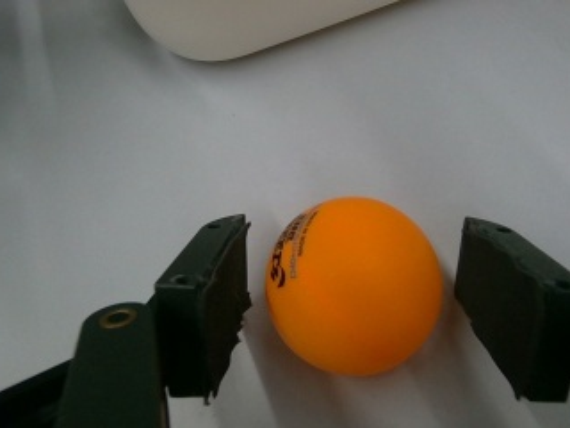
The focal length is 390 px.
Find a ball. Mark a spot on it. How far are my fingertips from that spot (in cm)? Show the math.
Where the fingertips would meet: at (345, 236), depth ≈ 11.2 cm
Ball: at (355, 284), depth ≈ 7.4 cm
Forward = object depth - fingertip depth = 7.4 - 11.2 = -3.8 cm
Right of the fingertips ≈ -0.1 cm
Down from the fingertips ≈ 0.7 cm
Distance = sqrt(forward^2 + right^2 + down^2) = sqrt((-3.8)^2 + (-0.1)^2 + 0.7^2) = 3.9 cm
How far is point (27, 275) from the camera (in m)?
0.120
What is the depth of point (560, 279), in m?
0.065
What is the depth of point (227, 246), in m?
0.078
